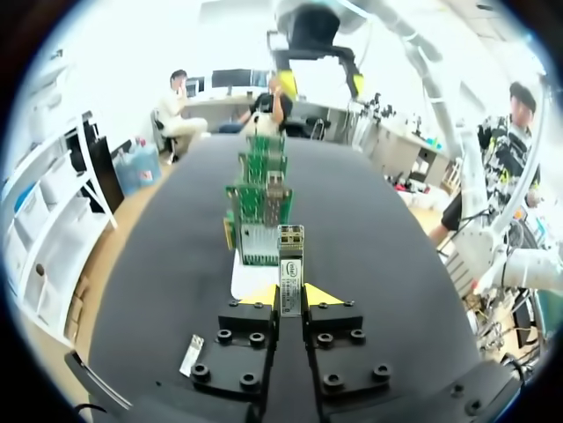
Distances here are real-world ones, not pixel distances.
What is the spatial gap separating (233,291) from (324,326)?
19.6cm

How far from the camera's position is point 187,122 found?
1.760m

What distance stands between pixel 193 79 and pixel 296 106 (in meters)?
1.750

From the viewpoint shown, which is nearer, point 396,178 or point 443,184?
point 396,178

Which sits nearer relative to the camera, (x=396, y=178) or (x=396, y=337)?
(x=396, y=337)

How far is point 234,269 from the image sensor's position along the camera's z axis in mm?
258

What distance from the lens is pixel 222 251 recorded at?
11.17 inches

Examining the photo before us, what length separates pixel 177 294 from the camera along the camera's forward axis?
0.212 m

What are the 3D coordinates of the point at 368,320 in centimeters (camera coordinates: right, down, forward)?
(11.4, 15.3, 22.3)

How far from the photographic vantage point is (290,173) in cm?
50.2

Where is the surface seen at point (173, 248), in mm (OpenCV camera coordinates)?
(-199, 57, 268)

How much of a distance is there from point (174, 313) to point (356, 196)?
1.524 ft

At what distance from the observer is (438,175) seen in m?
1.886

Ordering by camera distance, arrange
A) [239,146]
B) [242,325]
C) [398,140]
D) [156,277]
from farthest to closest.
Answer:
[398,140] > [239,146] > [156,277] > [242,325]

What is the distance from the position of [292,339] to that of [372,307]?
0.132 m

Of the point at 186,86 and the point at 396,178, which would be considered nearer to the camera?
the point at 396,178

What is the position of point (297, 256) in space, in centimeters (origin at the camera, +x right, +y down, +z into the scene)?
(0.4, 2.3, 10.4)

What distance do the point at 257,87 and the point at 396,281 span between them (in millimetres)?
2871

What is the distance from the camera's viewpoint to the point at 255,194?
168mm

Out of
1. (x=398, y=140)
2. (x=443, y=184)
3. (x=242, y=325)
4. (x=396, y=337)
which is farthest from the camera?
(x=443, y=184)

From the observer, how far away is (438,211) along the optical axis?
1911mm

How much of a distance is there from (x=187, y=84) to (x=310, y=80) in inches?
75.50

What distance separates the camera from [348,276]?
0.281 m
